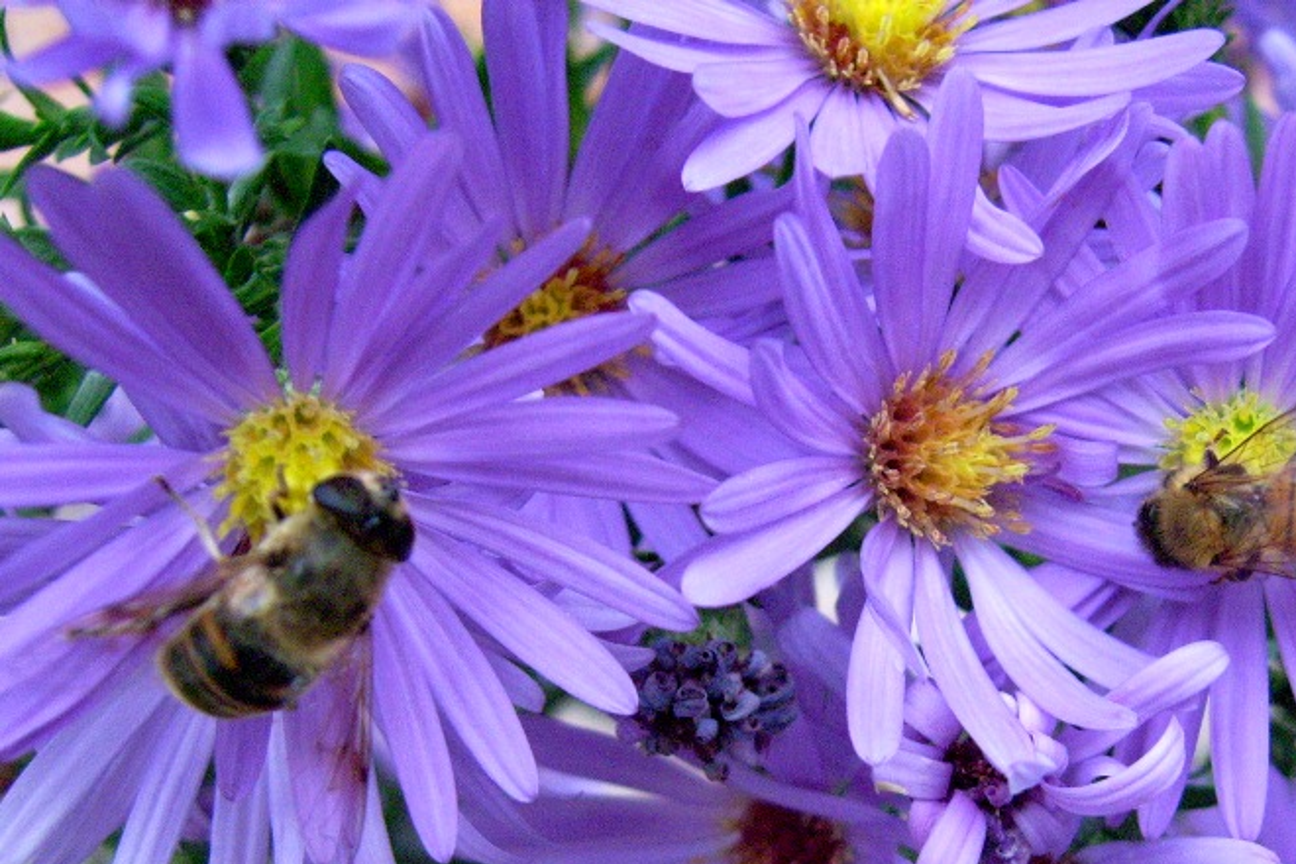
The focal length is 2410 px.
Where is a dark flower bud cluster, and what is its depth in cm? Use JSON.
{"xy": [709, 703], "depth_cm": 10.6}
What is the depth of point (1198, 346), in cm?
11.0
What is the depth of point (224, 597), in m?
0.103
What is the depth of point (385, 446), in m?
0.108
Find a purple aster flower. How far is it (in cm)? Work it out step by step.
Location: (943, 429)
Opposite edges: (878, 758), (967, 75)
Apparent span = sqrt((967 - 878)^2 + (758 - 75)^2) = 689 px
Physical span: about 3.2 cm
Distance from the camera = focal length * physical span / apparent span = 2410 * 3.2 / 689 = 11.2 cm
